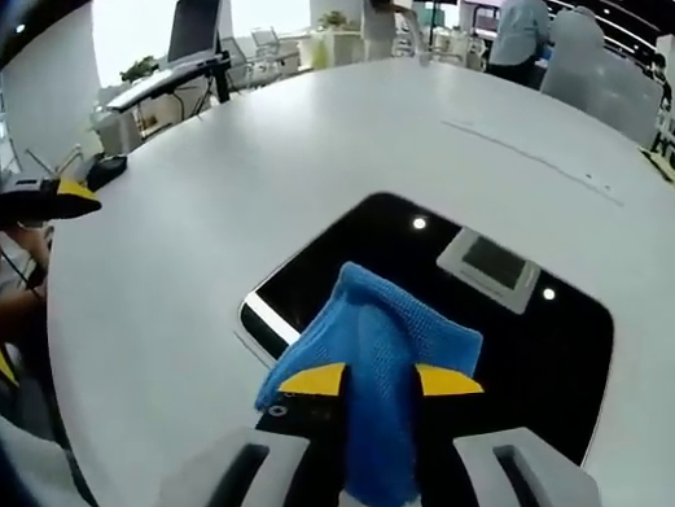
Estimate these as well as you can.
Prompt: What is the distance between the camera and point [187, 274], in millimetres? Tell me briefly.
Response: Estimated at 193 mm.

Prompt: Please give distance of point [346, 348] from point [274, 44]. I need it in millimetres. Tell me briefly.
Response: I get 4092 mm.

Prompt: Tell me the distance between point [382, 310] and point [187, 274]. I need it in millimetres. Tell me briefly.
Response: roughly 158 mm

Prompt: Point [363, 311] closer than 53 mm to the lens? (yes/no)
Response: no

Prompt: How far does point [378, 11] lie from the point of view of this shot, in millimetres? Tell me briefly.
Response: The camera is 1401 mm from point [378, 11].

